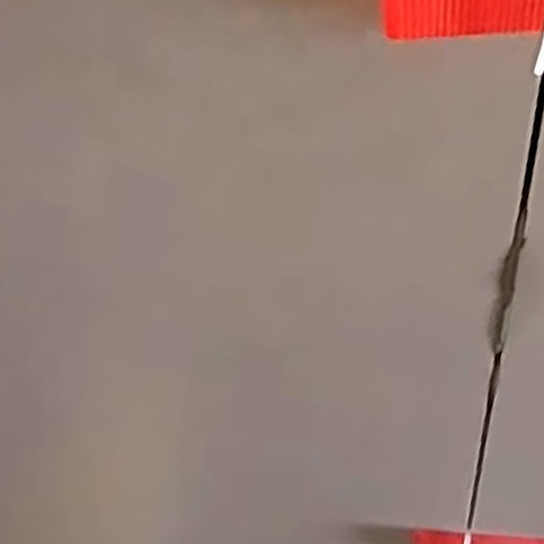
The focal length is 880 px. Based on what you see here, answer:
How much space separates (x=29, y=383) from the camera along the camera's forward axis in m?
1.162

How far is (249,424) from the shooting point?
1.187 metres

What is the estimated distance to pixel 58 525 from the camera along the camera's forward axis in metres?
1.163

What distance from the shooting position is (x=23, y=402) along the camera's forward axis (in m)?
1.163

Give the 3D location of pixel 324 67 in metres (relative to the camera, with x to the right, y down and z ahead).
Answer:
(0.013, -0.048, 0.221)

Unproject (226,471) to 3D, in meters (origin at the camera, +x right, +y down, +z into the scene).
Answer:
(-0.062, 0.275, 1.193)

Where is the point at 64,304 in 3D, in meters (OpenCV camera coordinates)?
(-0.262, 0.047, 1.168)

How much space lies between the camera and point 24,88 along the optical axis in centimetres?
101.7

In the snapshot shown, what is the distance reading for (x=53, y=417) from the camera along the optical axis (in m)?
1.174

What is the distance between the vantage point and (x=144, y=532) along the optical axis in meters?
1.180

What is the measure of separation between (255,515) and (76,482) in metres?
0.243

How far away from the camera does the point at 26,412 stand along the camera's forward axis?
1163 mm

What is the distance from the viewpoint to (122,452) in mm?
1198
